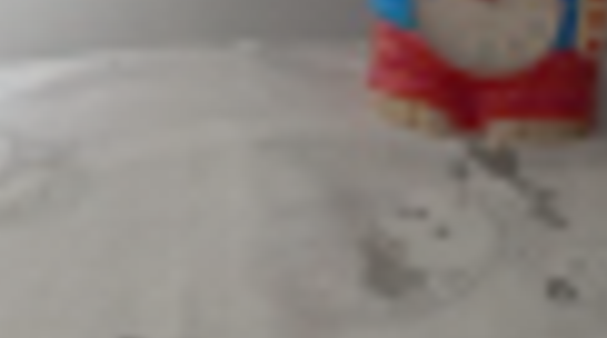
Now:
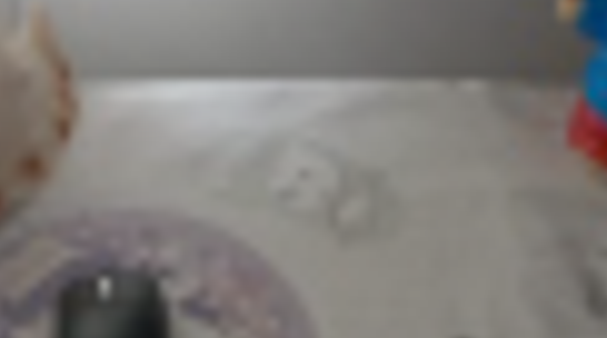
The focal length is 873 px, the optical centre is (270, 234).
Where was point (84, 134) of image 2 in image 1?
out of view
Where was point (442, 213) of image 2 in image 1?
[147, 180]
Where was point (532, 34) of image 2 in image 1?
hidden
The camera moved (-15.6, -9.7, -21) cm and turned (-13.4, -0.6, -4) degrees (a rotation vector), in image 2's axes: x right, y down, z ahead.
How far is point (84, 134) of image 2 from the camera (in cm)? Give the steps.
Match in image 1: out of view, so can't triangulate
Estimated depth ≈ 60.4 cm
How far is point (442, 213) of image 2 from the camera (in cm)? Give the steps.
Match in image 1: (147, 180)
Lens distortion: small
Corrected for the turn = (147, 180) rotated by (13.4, 0.6, 4) degrees = (163, -40)
Parallax in x = 163 - 442 = -279 px
Pixels from centre = 163 - 270 = -107 px
Depth = (focal length · move right - pixels from centre · move ahead) / parallax = (873 · (-15.6) - (-107) · (-21)) / (-279) = (-13618.8 - 2247) / (-279) = -15865.8 / (-279) = 56.9 cm
